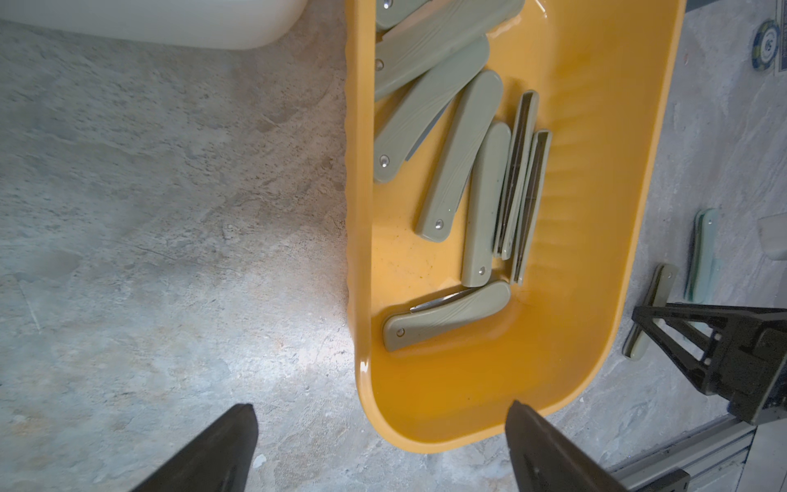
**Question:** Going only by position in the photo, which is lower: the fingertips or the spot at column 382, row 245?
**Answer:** the fingertips

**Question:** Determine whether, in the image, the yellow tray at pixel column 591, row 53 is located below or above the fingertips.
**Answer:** above

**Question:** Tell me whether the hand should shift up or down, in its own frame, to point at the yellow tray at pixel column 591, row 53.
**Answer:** up

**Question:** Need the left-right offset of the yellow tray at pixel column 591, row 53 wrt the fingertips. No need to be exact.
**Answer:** right 13 cm

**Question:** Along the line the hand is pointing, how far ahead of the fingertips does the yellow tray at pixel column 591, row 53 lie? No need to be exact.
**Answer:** 14 cm

